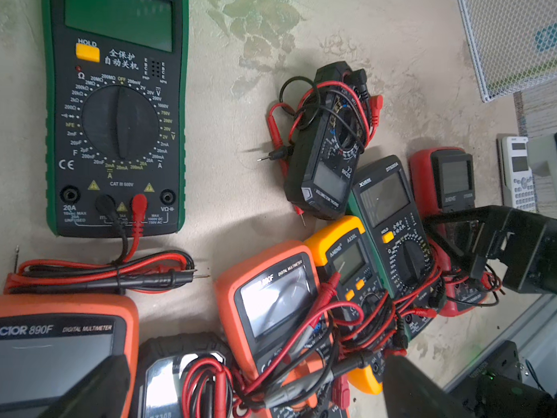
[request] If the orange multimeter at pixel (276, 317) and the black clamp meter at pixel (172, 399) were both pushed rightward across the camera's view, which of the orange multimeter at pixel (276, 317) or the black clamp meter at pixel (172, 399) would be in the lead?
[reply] The orange multimeter
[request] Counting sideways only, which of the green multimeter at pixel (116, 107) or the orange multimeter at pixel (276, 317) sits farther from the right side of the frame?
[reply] The green multimeter
